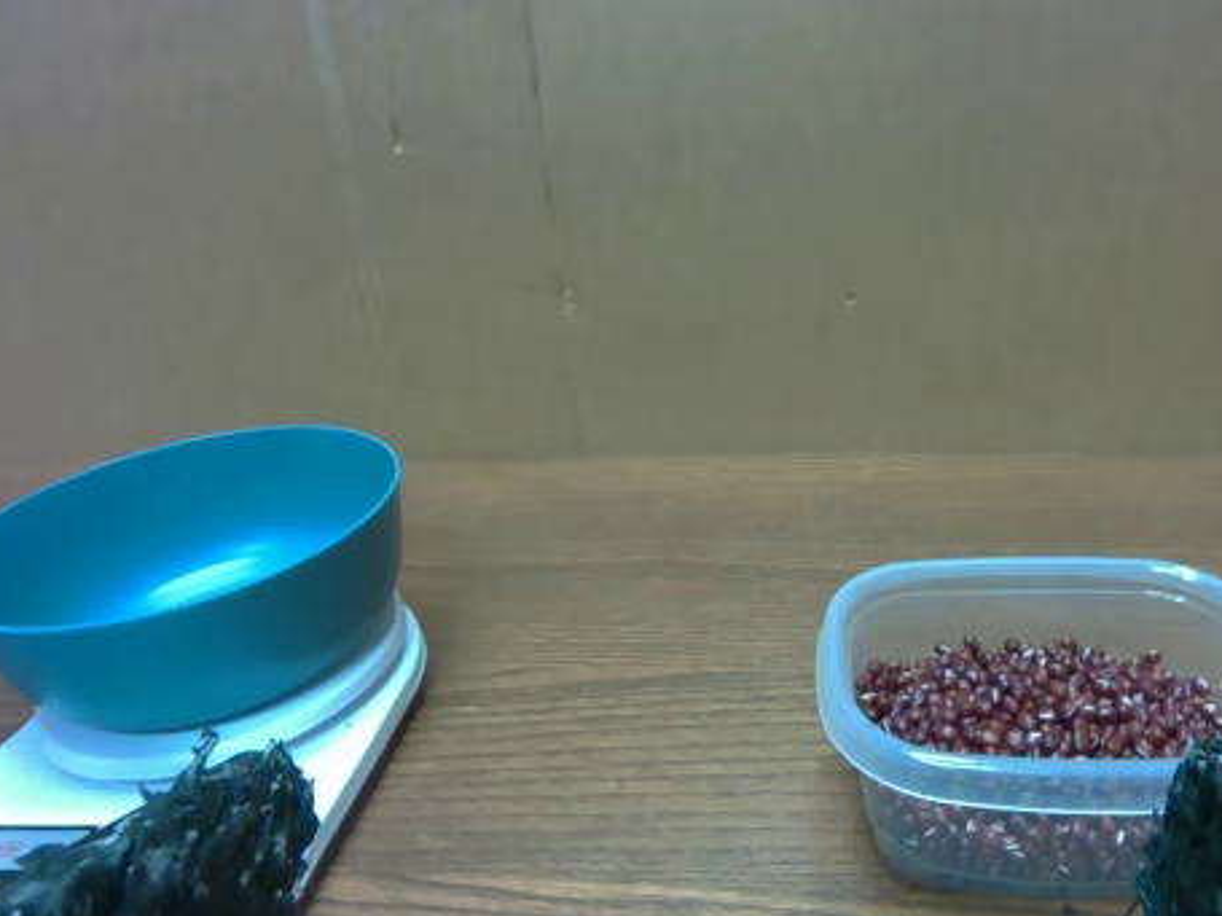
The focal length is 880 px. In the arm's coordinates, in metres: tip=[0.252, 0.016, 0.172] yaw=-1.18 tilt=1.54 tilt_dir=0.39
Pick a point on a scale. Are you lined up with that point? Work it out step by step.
Scale: at (60, 780)
Spot straight below the gripper: below the image
Offset right in the image ≈ -0.267 m
Offset up in the image ≈ 0.173 m
Image right, in the arm's axes = (cos(yaw), sin(yaw)) = (cos(-1.18), sin(-1.18)) = (0.381, -0.925)
Image up, in the arm's axes = (-sin(yaw), cos(yaw)) = (0.925, 0.381)
Move = offset right · image right + offset up · image up = -0.267 · (0.381, -0.925) + 0.173 · (0.925, 0.381) = (0.058, 0.313) m
Goal = tip + move = (0.252, 0.016) + (0.058, 0.313) = (0.310, 0.329) m
Distance to move = √(0.058² + 0.313²) = 0.318 m
Lined up (within 0.02 m)? 0.318 ≥ 0.02, so no
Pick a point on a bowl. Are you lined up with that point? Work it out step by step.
Bowl: at (202, 640)
Spot straight below the gripper: below the image
Offset right in the image ≈ -0.192 m
Offset up in the image ≈ 0.173 m
Image right, in the arm's axes = (cos(yaw), sin(yaw)) = (cos(-1.18), sin(-1.18)) = (0.381, -0.925)
Image up, in the arm's axes = (-sin(yaw), cos(yaw)) = (0.925, 0.381)
Move = offset right · image right + offset up · image up = -0.192 · (0.381, -0.925) + 0.173 · (0.925, 0.381) = (0.087, 0.244) m
Goal = tip + move = (0.252, 0.016) + (0.087, 0.244) = (0.339, 0.260) m
Distance to move = √(0.087² + 0.244²) = 0.259 m
Lined up (within 0.02 m)? 0.259 ≥ 0.02, so no
